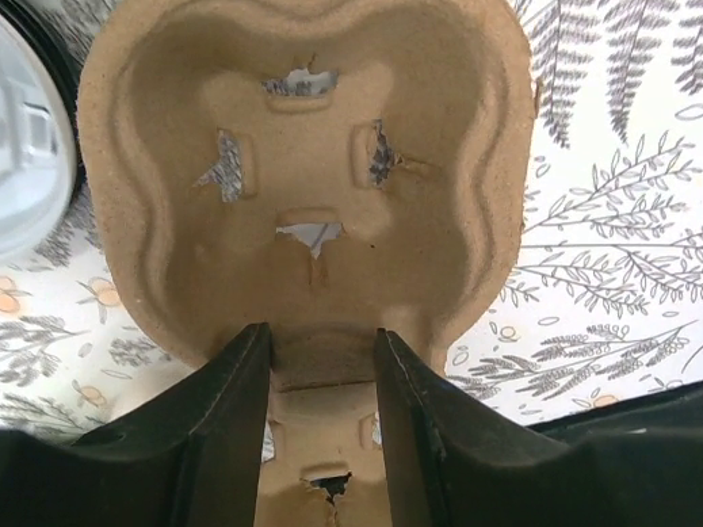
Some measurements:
Which lies at the greater depth: point (524, 92) or point (633, 268)? point (633, 268)
How much distance separates the camera from point (6, 159)? approximately 15.7 cm
What is the depth value of point (585, 400)? approximately 24.7 cm
Depth reading at point (677, 77)? approximately 16.3 cm
Tell me: point (213, 390) or point (309, 446), which is nearer the camera? point (213, 390)
